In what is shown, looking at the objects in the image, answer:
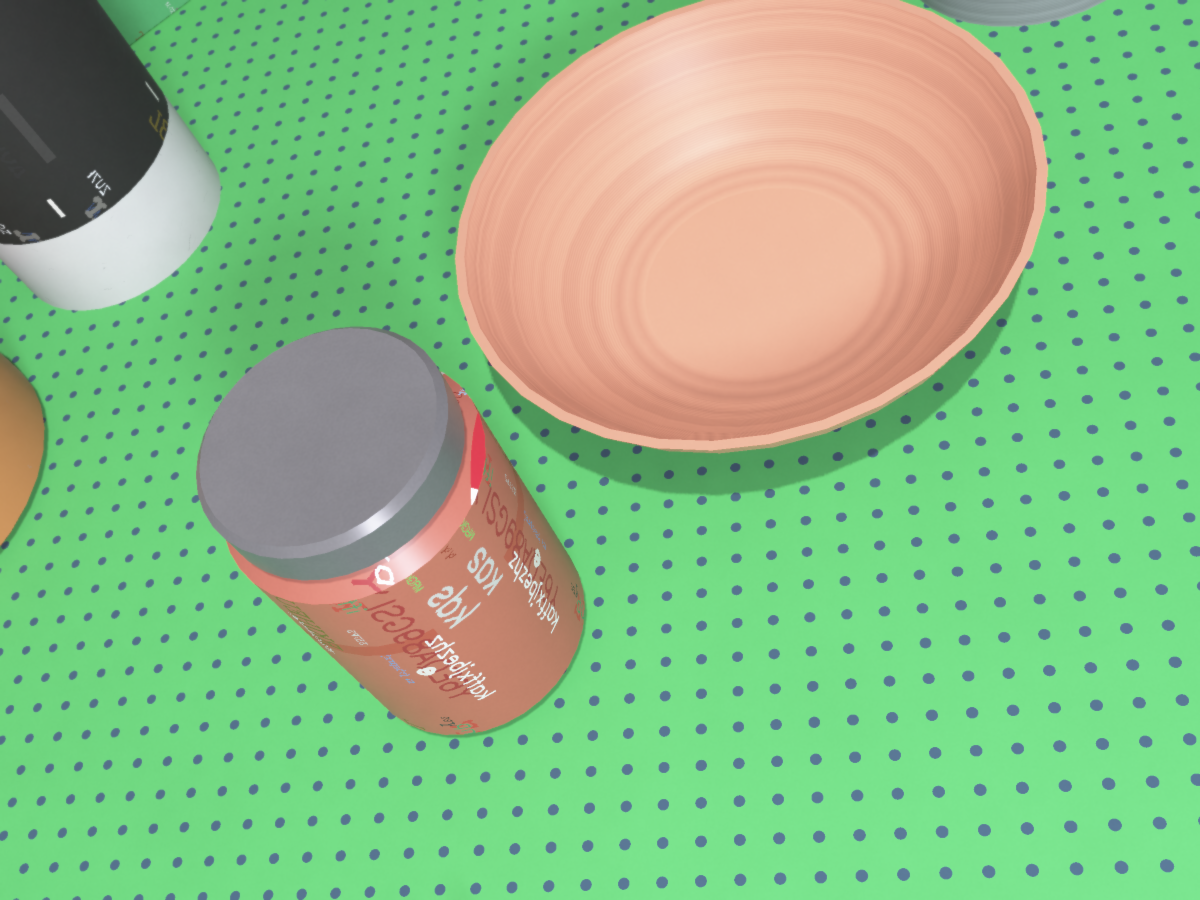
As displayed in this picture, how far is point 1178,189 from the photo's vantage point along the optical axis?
0.436 m

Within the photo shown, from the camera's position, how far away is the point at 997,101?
0.424 metres

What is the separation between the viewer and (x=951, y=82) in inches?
17.37

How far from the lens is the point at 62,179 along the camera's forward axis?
0.490 m

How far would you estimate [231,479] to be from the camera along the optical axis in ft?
1.081

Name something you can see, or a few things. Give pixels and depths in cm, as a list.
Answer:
- bowl (751,221): 47.1 cm

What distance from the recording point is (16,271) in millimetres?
535

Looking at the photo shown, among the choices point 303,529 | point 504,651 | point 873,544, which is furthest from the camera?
point 873,544

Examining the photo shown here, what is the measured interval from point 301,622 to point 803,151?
0.789 feet

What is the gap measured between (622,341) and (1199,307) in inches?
6.86

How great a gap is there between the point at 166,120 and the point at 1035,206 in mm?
316

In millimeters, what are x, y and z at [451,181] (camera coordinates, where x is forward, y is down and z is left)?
(526, -100, 55)

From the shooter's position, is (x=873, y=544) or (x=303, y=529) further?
(x=873, y=544)

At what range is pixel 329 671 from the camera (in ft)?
1.404

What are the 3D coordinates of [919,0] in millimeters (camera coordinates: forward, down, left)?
(509, -162, -115)

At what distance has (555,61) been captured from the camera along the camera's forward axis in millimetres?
545

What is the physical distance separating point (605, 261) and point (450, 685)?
168 mm

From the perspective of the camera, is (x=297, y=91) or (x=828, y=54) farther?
(x=297, y=91)
